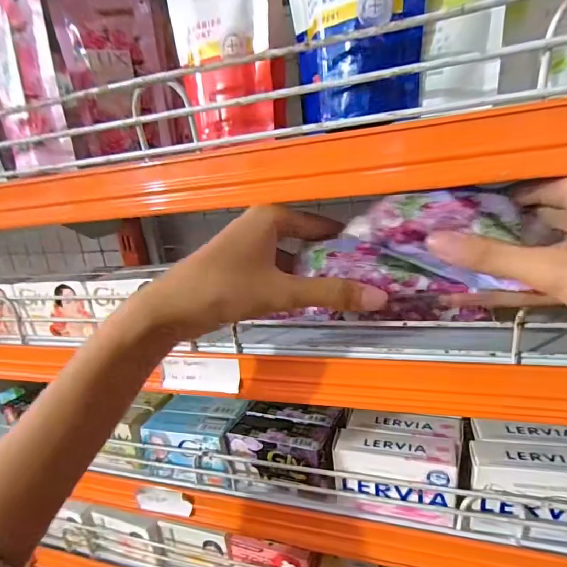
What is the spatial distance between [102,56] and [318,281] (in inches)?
13.07

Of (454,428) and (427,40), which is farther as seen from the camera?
(454,428)

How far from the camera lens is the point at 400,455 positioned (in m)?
0.309

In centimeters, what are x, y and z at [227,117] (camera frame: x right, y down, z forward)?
(-3.9, -10.9, 29.4)

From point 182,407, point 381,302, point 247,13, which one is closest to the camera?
point 381,302

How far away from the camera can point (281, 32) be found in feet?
0.909

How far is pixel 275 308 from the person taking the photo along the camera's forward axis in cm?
23.3

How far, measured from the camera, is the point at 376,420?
0.355m

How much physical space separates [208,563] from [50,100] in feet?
1.590

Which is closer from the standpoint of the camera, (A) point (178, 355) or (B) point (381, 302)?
(B) point (381, 302)

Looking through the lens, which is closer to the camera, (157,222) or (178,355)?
(178,355)

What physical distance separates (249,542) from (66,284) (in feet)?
1.066

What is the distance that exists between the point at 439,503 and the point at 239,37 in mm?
359

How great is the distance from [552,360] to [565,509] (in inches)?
4.87

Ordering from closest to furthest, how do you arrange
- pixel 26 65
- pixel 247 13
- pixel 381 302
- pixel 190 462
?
pixel 381 302
pixel 247 13
pixel 26 65
pixel 190 462

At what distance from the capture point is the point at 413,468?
0.303m

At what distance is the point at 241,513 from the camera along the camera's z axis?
36.8 cm

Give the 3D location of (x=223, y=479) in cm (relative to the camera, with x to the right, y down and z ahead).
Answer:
(-5.9, 19.2, 37.0)

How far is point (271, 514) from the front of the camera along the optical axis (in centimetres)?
36.4

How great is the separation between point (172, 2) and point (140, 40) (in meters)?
0.136

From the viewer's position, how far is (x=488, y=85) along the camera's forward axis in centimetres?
25.1

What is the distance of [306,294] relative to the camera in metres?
0.236

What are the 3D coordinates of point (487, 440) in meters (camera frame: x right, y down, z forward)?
(0.164, 0.129, 0.318)
